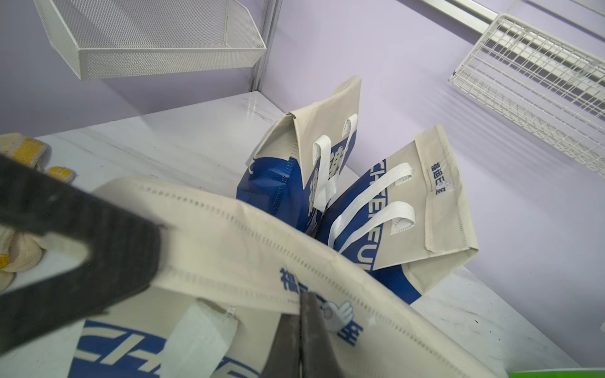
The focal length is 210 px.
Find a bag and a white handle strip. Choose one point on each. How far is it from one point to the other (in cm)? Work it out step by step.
Bag: at (398, 225), depth ~ 22.5 cm
White handle strip: at (398, 175), depth ~ 27.3 cm
Difference across the image ~ 5.6 cm
Depth difference = 27.3 - 22.5 = 4.8 cm
Total distance = sqrt(difference across the image**2 + depth difference**2) = sqrt(5.6**2 + 4.8**2) = 7.4 cm
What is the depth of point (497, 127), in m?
0.425
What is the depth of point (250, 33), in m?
0.473
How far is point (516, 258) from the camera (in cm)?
48.6
